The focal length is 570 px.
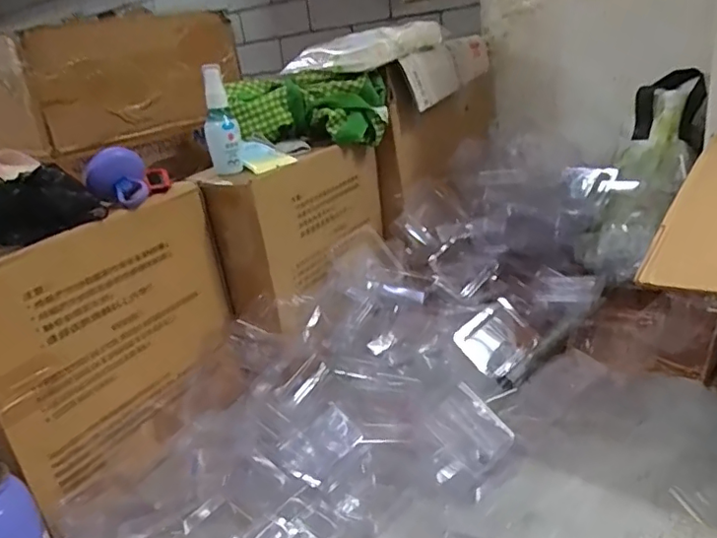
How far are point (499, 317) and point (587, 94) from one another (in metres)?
0.507

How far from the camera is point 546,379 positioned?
649mm

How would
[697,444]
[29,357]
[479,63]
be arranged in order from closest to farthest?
[29,357]
[697,444]
[479,63]

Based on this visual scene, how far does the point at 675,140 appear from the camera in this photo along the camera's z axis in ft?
2.728

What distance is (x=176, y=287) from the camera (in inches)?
24.61

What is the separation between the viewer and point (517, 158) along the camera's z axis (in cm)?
88.0

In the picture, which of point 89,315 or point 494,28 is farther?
point 494,28

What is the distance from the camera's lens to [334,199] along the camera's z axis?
0.768 metres

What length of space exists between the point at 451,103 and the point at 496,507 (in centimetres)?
65.3

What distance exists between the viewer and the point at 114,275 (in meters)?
0.556

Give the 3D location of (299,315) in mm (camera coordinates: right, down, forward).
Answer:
(-73, 58, 709)

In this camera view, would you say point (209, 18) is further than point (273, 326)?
Yes

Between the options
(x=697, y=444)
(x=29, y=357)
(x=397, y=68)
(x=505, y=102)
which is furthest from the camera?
(x=505, y=102)

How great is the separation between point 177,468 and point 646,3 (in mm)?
919

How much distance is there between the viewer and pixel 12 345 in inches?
18.87

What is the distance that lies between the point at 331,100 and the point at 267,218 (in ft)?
0.666

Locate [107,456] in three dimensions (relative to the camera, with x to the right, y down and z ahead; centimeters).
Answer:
(-24.8, 18.6, 56.1)

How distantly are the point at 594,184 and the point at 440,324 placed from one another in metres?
0.330

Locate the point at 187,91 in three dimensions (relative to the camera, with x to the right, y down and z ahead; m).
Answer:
(-0.267, -0.277, 0.885)

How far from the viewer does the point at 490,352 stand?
2.249 ft

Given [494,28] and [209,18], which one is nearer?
[209,18]

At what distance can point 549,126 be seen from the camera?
104.5 cm

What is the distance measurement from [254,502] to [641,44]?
2.856 feet
